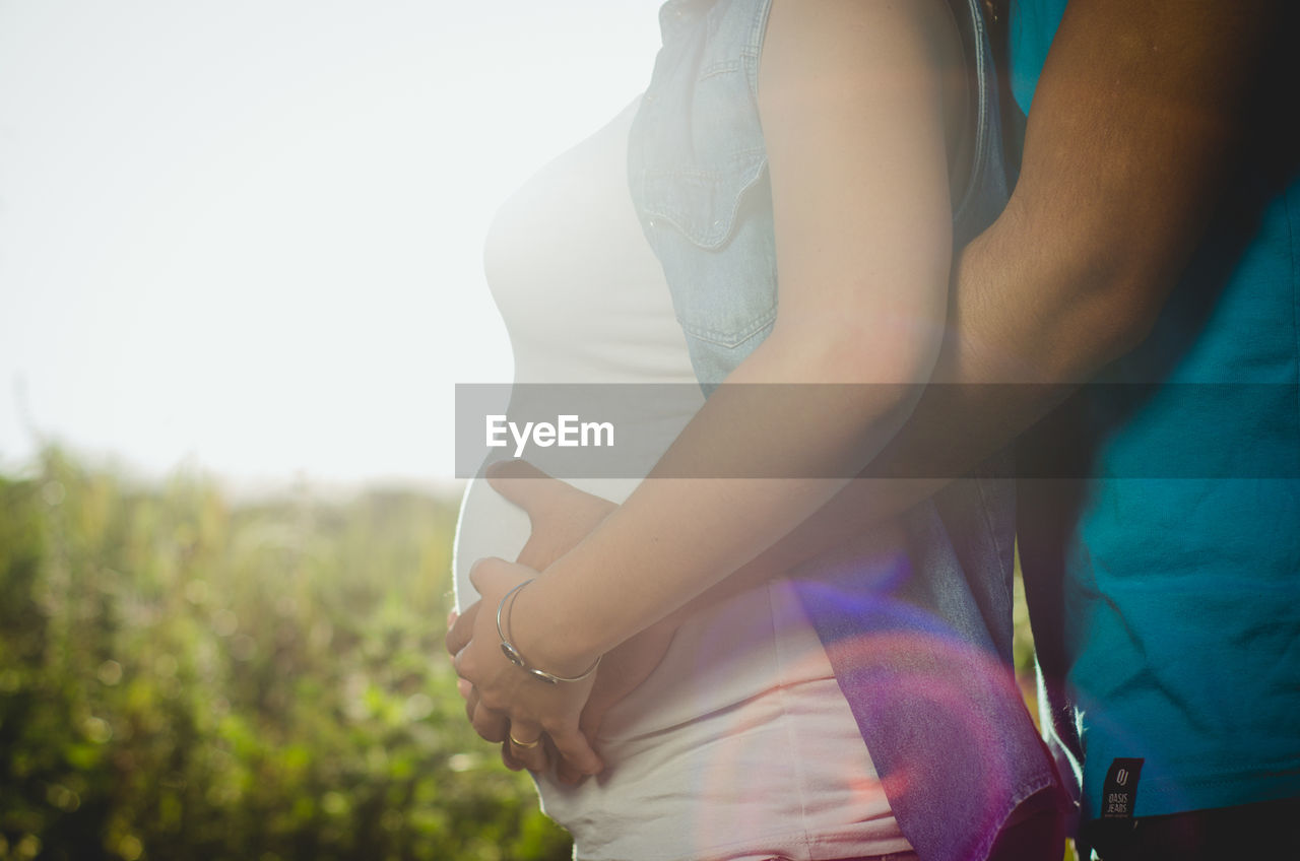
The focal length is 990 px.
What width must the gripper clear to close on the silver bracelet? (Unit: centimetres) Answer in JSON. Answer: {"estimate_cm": 6.1}
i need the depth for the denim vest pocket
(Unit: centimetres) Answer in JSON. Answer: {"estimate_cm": 60.4}
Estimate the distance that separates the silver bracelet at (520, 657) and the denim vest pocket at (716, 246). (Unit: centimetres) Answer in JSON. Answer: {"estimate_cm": 28.0}
